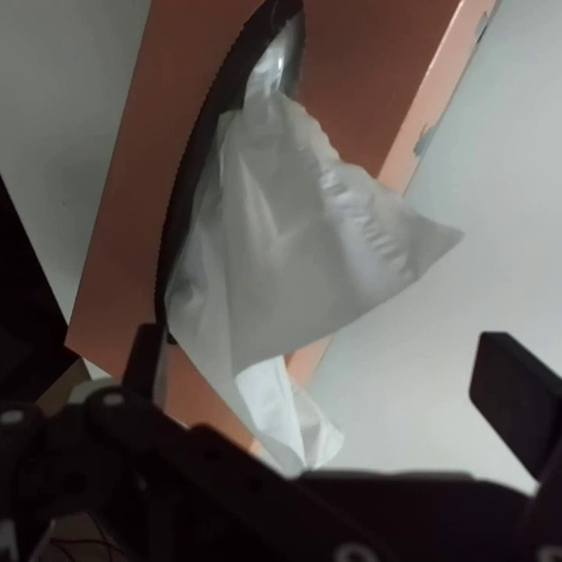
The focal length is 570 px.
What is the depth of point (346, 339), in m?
0.364
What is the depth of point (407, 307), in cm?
34.0
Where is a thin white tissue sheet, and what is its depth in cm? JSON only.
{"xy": [307, 247], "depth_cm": 17.9}
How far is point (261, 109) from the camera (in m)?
0.193
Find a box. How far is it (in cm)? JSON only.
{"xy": [390, 48], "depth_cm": 19.7}
